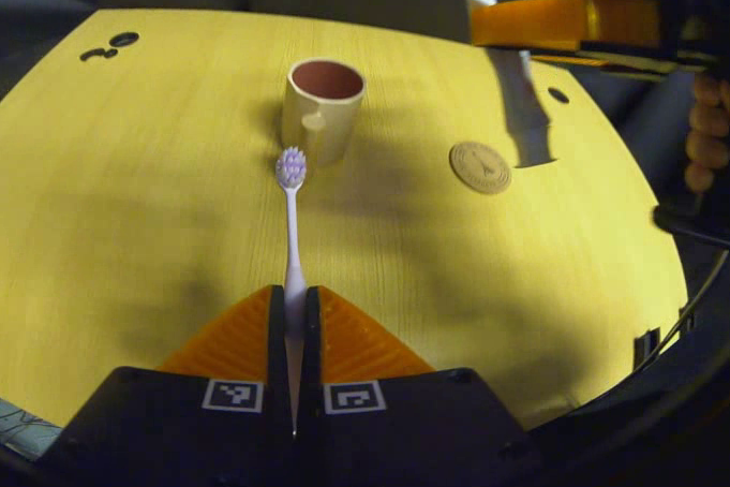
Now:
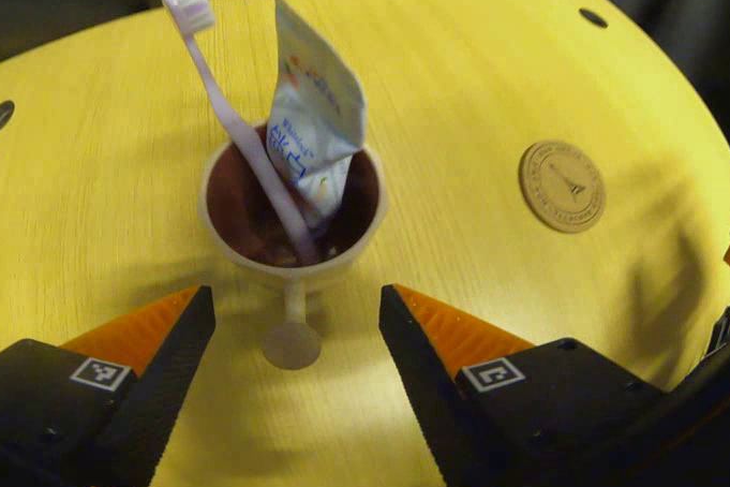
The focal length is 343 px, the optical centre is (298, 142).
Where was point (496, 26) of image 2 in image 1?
[471, 79]
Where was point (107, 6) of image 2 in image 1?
[227, 1]
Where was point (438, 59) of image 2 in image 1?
[421, 85]
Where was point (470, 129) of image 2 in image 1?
[425, 120]
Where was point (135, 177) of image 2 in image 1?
[224, 93]
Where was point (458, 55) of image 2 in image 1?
[435, 86]
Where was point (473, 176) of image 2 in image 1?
[418, 141]
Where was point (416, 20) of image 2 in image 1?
[417, 64]
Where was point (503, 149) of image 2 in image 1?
[445, 137]
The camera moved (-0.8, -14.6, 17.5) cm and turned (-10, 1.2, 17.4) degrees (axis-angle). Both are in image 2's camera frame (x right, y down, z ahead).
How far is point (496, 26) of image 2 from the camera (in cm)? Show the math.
Match in image 1: (471, 79)
Lens distortion: too large to triangulate
Estimated depth: about 34.1 cm
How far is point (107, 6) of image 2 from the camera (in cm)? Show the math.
Match in image 1: (227, 1)
Lens distortion: too large to triangulate
Estimated depth: about 33.6 cm
